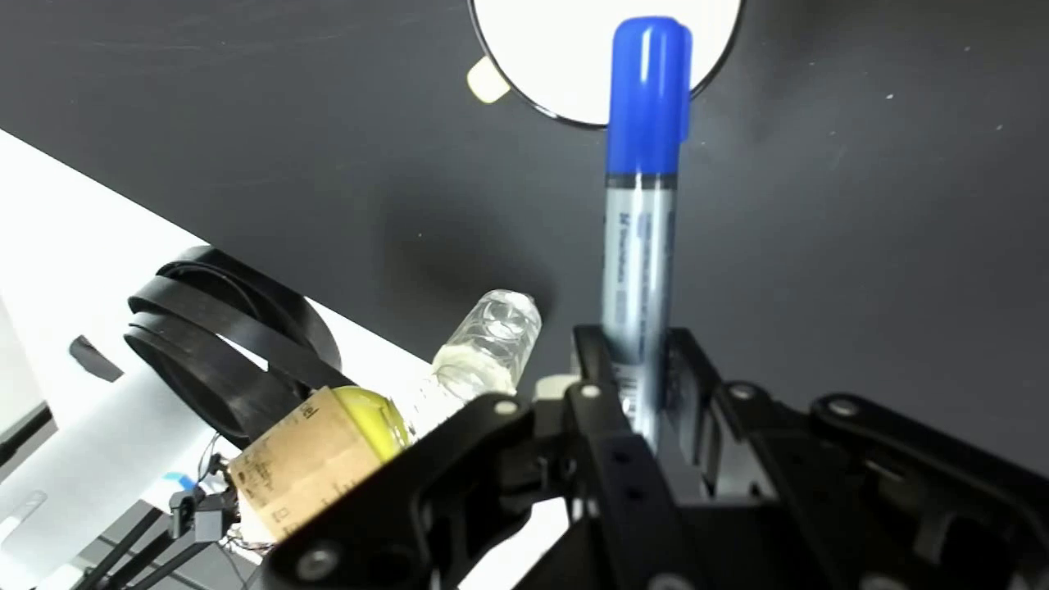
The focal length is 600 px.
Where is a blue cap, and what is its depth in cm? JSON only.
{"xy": [653, 39], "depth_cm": 14.0}
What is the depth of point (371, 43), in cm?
33.7
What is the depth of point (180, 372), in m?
0.584
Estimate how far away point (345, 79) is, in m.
0.358
